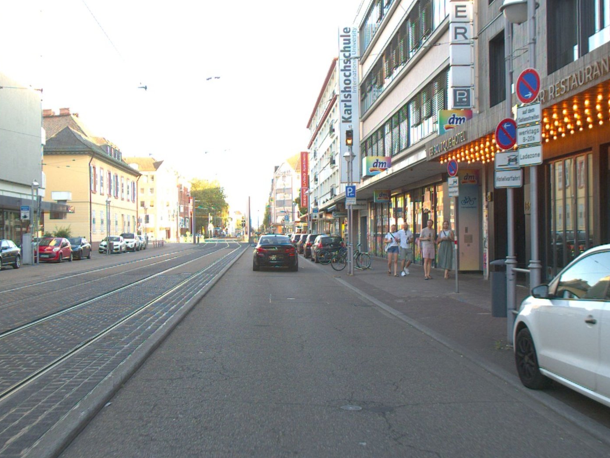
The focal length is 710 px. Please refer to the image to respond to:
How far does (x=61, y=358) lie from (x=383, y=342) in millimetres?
4416

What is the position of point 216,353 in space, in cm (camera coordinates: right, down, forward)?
(-113, 152, 901)

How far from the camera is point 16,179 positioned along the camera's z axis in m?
46.3

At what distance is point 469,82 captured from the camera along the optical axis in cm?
2234

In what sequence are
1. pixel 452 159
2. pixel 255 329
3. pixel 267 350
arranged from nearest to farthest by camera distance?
pixel 267 350 → pixel 255 329 → pixel 452 159

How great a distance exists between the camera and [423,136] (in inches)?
1164

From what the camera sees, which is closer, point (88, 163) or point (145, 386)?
point (145, 386)

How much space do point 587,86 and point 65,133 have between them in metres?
63.6

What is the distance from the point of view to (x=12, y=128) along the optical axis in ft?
150

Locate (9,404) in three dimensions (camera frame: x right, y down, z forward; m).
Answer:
(-2.55, 1.44, 6.03)

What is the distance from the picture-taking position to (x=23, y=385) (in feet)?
22.6

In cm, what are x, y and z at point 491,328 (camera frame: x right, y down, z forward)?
(296, 151, 1138)

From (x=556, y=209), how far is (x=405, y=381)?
431 inches

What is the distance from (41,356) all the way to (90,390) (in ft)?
8.15

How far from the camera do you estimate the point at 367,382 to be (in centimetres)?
742

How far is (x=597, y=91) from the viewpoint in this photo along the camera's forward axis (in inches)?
439

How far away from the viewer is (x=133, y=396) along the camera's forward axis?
6.76 metres

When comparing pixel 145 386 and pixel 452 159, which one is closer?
pixel 145 386

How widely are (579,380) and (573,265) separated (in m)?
0.98

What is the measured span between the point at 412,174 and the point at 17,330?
18766mm

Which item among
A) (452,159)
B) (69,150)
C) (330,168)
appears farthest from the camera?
(330,168)

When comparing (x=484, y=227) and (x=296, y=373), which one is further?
(x=484, y=227)

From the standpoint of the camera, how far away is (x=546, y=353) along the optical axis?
678cm
